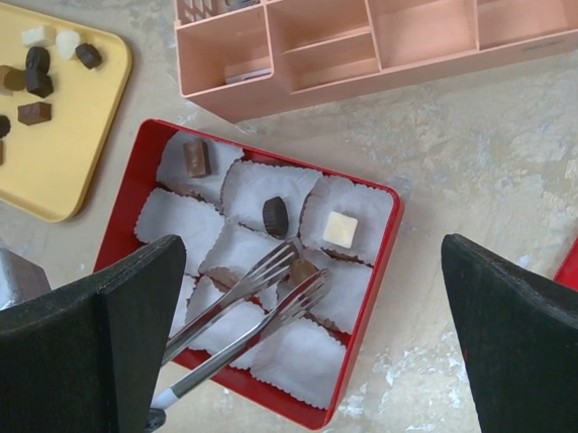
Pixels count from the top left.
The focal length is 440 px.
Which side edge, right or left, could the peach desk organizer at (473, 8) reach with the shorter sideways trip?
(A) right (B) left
A
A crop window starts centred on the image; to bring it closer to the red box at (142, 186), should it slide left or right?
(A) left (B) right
A
